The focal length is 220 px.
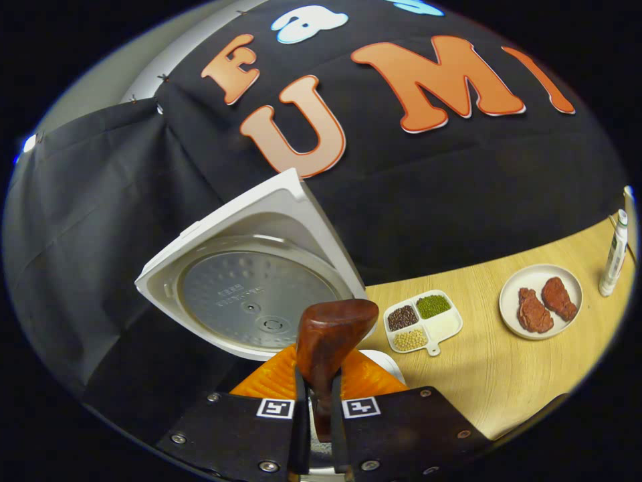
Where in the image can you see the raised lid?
(257, 288)

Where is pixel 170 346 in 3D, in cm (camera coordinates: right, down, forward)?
(-53.2, 42.0, 52.6)

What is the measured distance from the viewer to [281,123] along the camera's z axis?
48.7cm

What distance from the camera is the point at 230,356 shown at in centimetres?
67.8

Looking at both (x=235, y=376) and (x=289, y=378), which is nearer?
(x=289, y=378)

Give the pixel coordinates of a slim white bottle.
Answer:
(613,253)

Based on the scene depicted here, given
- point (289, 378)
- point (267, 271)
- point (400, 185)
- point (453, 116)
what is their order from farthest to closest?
point (400, 185)
point (453, 116)
point (267, 271)
point (289, 378)

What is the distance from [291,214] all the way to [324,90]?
0.471m

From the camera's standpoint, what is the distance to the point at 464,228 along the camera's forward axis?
48.3 centimetres

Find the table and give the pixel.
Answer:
[501, 375]

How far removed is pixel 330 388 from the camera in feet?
0.281

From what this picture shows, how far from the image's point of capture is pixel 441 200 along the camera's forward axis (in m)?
0.470

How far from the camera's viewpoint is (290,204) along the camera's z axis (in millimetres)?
131

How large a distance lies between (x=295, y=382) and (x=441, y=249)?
595 mm

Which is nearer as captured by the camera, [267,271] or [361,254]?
[267,271]

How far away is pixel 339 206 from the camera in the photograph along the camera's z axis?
597 millimetres

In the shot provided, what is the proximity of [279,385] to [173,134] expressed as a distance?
0.989 metres

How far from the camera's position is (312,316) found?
8.1 centimetres

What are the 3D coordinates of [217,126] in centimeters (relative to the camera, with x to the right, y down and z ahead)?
(-33.7, -43.1, 54.7)

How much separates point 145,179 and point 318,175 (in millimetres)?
728
